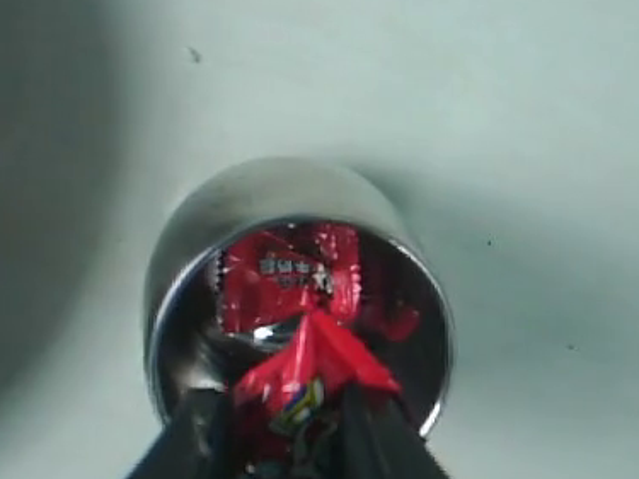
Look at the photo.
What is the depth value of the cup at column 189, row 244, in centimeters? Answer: Approximately 18.6 cm.
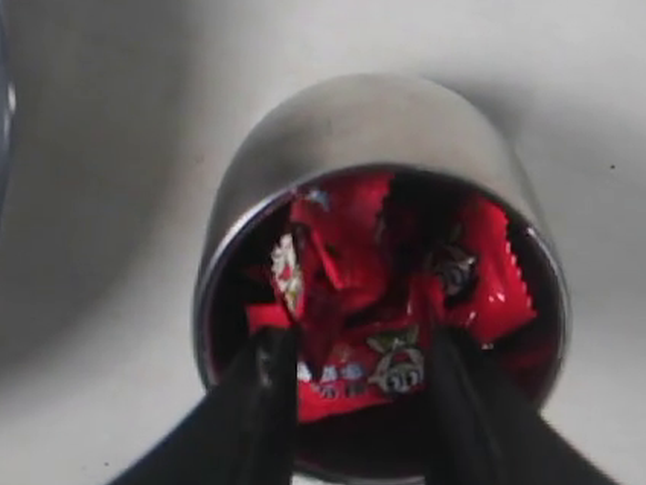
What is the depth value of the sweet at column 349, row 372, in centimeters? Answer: Approximately 14.4 cm.
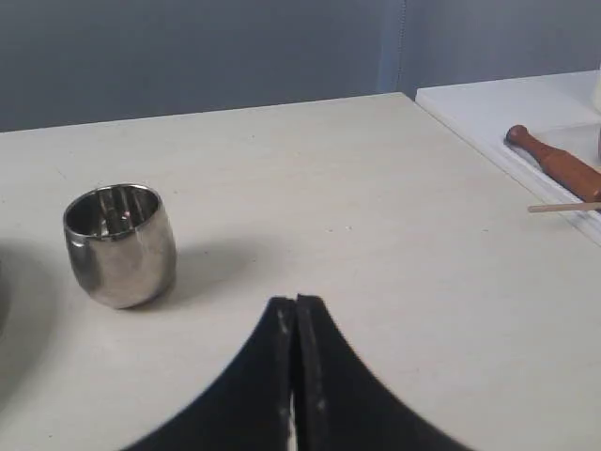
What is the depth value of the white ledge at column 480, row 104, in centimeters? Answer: Approximately 64.2 cm.
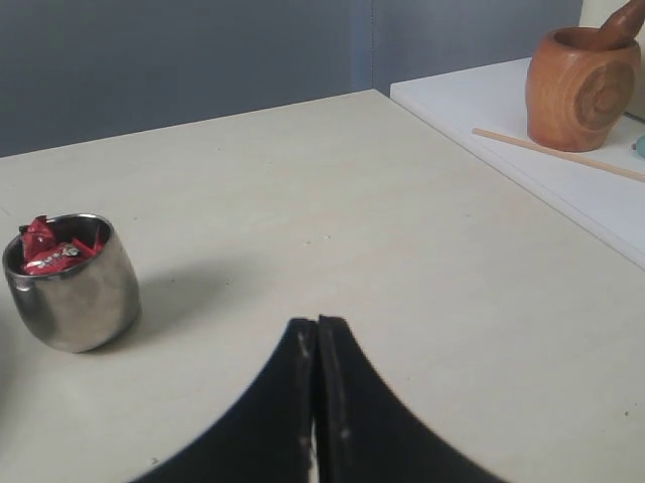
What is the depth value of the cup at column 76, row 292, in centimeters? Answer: Approximately 30.9 cm.
